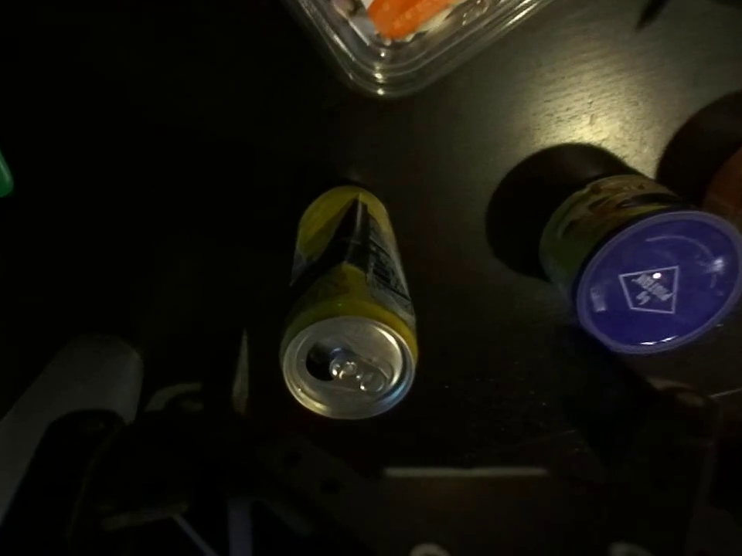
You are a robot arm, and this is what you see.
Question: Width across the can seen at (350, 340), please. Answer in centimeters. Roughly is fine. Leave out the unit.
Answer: 5

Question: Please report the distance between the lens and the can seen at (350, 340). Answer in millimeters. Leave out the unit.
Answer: 228

